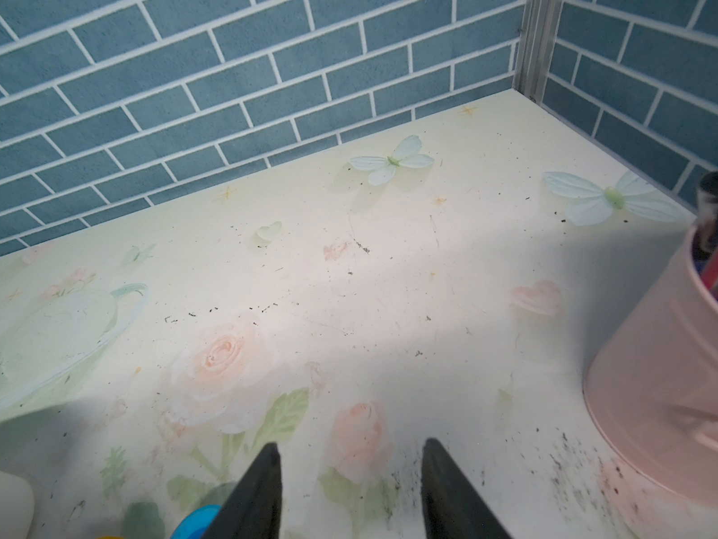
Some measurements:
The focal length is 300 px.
From fingertips to the pale pink metal pen cup located at <677, 396>, what's the distance? I need it in centimeters.
Answer:
14.9 cm
